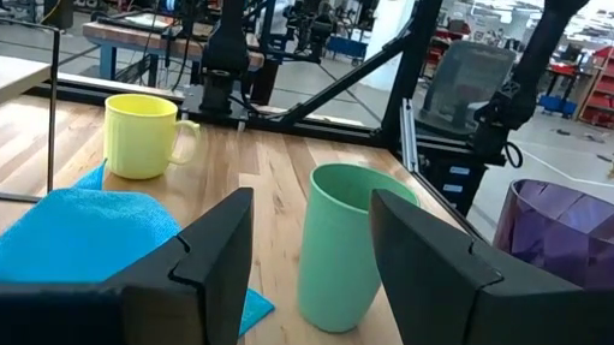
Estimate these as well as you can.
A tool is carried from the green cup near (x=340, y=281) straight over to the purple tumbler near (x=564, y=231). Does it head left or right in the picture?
right
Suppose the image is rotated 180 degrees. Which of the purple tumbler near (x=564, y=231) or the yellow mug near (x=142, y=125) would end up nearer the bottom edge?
the yellow mug
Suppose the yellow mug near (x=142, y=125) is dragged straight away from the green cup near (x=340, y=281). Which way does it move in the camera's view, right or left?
left
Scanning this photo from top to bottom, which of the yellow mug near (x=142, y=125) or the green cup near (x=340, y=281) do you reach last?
the green cup
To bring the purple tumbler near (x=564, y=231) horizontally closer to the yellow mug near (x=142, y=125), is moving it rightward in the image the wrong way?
yes
